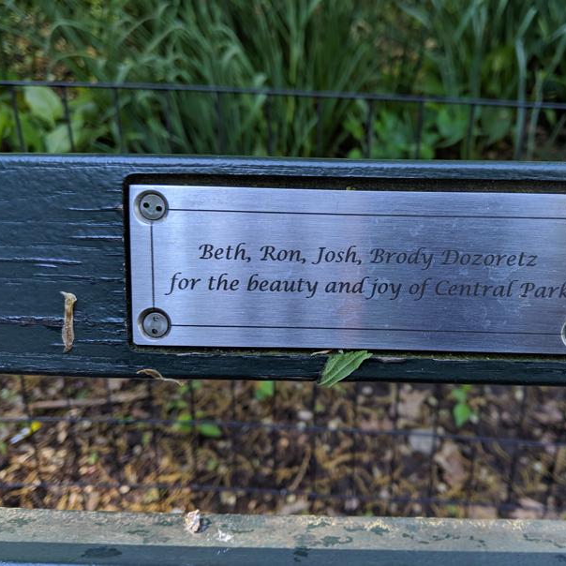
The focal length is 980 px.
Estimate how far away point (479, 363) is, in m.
0.28
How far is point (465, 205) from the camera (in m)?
0.27
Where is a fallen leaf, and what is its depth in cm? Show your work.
Position in the image: (342, 366)
Edges: (318, 382), (365, 350)
Size in pixels = sqrt((365 - 318)^2 + (382 - 350)^2) = 57 px
Actual size: about 1.6 cm
Distance = focal length * actual size / size in pixels = 980 * 1.6 / 57 = 27.5 cm
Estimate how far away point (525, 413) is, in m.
0.55
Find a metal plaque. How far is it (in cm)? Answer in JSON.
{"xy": [368, 267], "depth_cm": 26.9}
